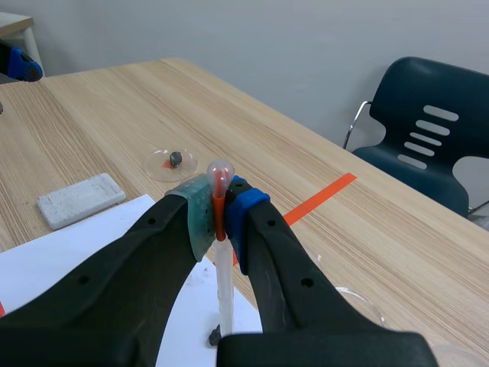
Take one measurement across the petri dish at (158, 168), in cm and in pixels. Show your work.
Actual size ≈ 8.9 cm
Edges: (144, 165), (196, 165)
Apparent size = 196 - 144 = 52 px
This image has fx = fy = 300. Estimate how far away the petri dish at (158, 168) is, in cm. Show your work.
Distance from the camera = focal length × actual size / apparent size = 300 × 8.9 / 52 = 51.3 cm
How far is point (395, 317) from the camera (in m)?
0.35
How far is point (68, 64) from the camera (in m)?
1.50
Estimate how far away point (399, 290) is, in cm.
38.1
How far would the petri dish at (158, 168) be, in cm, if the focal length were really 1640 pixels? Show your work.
Distance from the camera = focal length × actual size / apparent size = 1640 × 8.9 / 52 = 280.7 cm
